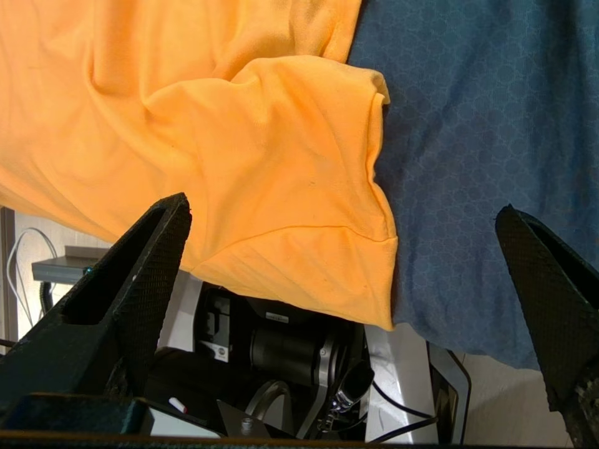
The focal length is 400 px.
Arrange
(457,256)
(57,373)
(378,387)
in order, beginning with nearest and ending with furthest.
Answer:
(57,373) → (457,256) → (378,387)

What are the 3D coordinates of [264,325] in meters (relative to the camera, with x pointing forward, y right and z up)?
(0.707, -0.061, -0.178)

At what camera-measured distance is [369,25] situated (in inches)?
7.74

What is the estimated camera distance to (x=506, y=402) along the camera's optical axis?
0.73 metres

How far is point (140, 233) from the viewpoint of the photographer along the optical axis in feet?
0.33

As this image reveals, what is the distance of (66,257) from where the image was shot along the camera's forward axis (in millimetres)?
1175

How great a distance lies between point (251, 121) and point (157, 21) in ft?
0.31

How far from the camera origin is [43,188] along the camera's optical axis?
0.34 metres

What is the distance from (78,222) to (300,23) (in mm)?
273

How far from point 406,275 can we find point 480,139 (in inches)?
3.15

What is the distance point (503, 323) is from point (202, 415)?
0.953 ft

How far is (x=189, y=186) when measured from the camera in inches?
10.33

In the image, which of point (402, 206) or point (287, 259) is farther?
point (287, 259)

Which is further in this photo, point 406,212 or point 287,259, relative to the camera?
point 287,259

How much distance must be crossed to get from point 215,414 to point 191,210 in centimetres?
21.9

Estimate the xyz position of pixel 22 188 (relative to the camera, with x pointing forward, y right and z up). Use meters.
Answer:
(0.358, -0.246, 0.032)

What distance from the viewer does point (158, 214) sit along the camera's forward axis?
0.11 m

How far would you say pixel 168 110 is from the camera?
24.9 centimetres

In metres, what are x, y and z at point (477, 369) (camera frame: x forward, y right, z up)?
(0.721, 0.326, -0.266)

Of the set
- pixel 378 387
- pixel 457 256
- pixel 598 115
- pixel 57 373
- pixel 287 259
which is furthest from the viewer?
pixel 378 387

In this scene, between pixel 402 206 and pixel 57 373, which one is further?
pixel 402 206

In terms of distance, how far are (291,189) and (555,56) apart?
13.6cm

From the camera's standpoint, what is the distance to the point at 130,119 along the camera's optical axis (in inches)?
10.46
